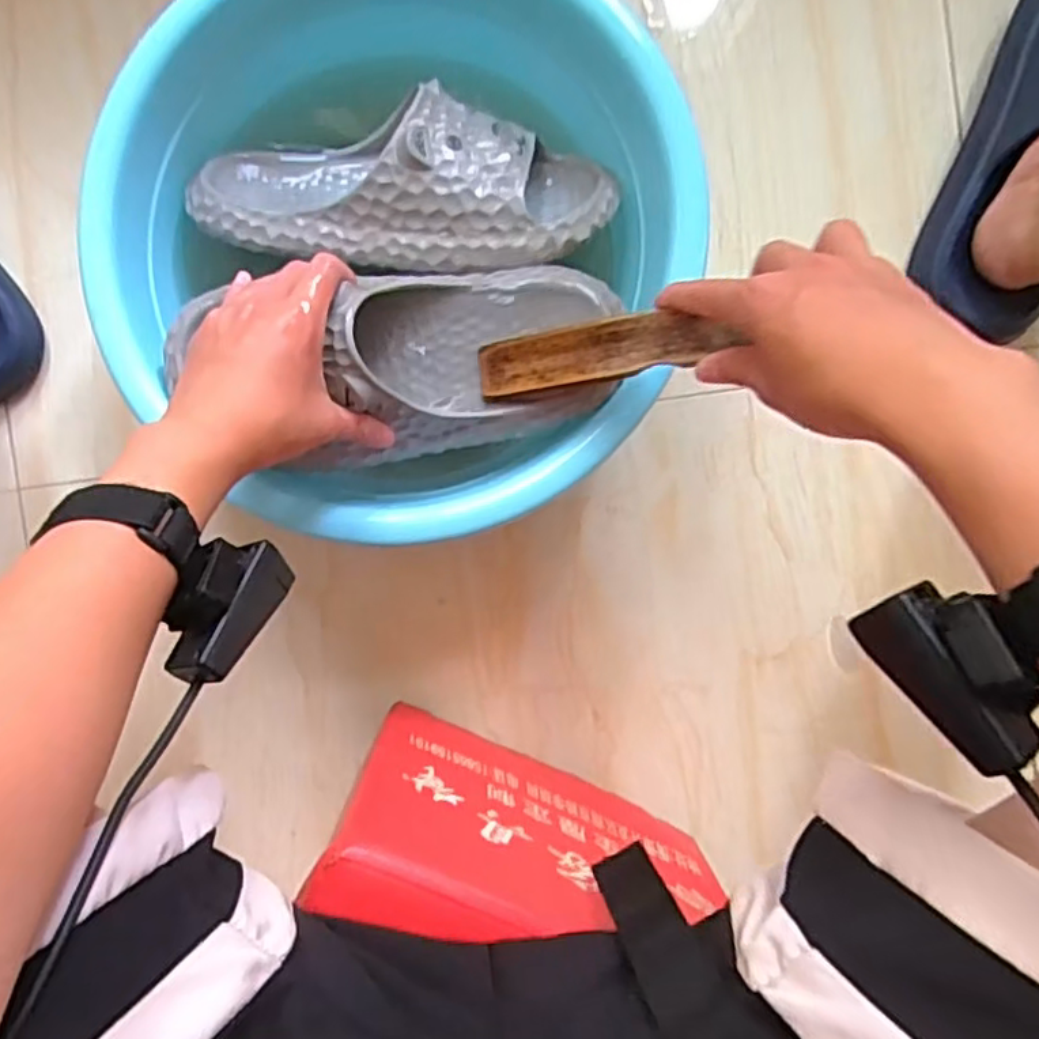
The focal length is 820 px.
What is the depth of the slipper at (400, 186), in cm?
55.7
